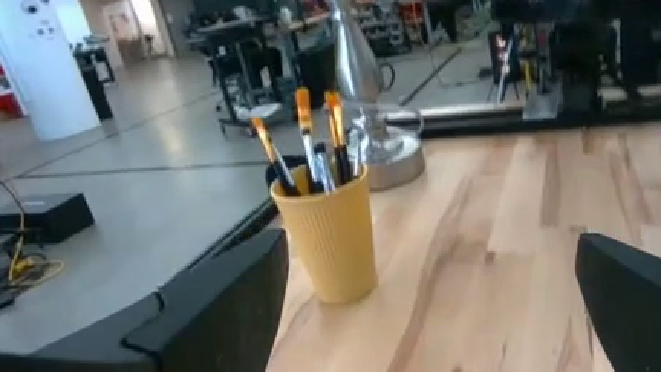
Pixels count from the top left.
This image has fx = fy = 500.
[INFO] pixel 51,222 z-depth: 3014 mm
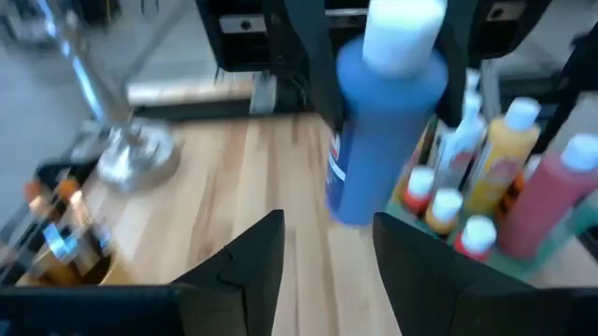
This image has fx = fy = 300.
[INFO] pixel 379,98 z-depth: 121 mm
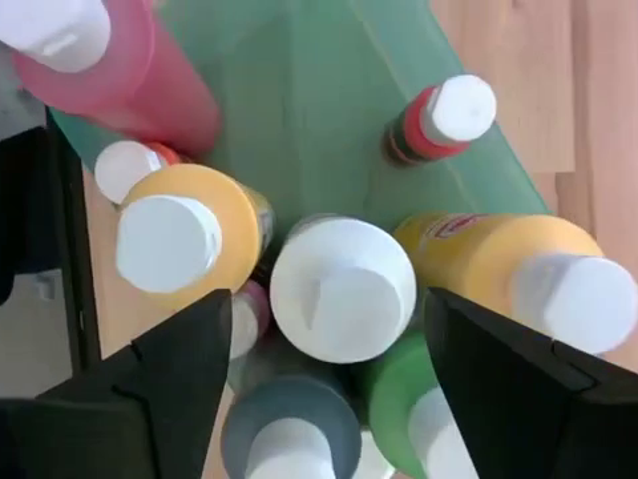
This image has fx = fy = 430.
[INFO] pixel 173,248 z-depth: 116 mm
